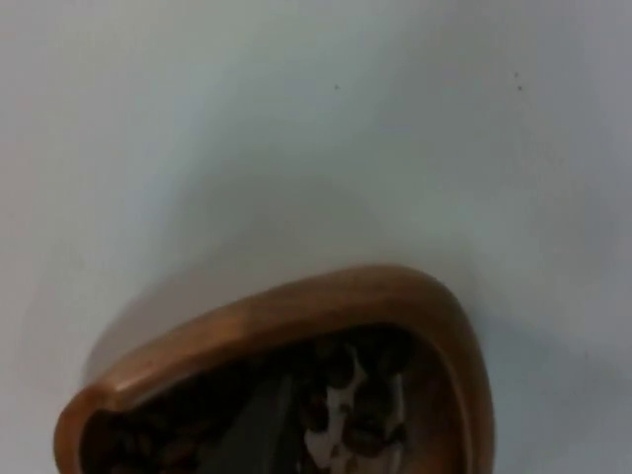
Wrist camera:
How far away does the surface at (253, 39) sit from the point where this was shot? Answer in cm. 13.4 centimeters
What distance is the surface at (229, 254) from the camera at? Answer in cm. 14.1 centimeters
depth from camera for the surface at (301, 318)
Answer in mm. 123 millimeters
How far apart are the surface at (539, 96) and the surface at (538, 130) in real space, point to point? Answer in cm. 0.8 centimeters
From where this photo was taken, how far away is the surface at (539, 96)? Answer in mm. 138 millimeters
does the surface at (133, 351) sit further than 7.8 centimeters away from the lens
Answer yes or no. Yes
